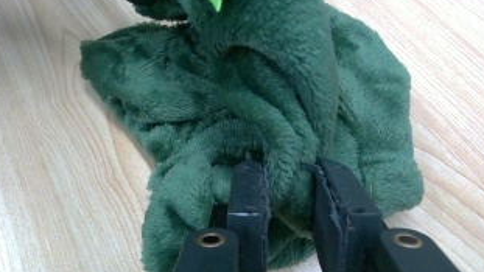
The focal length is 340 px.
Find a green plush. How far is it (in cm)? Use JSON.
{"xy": [268, 81], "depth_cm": 10.0}
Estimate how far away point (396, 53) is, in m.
0.205
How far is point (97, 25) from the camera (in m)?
0.211
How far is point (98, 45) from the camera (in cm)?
16.4
